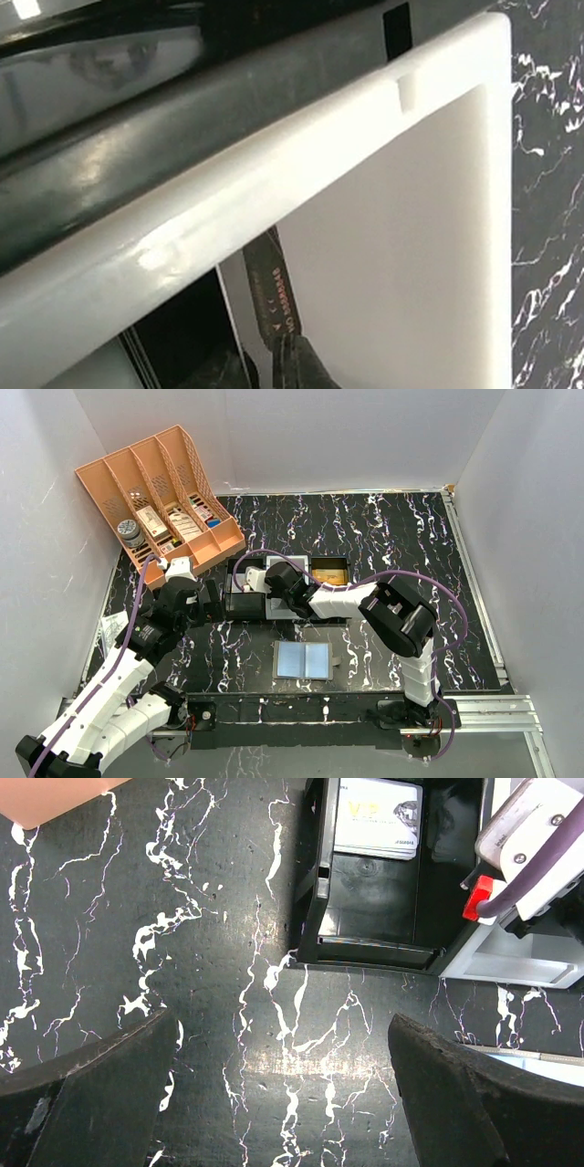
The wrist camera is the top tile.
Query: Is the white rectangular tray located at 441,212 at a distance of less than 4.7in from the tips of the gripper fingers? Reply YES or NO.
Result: YES
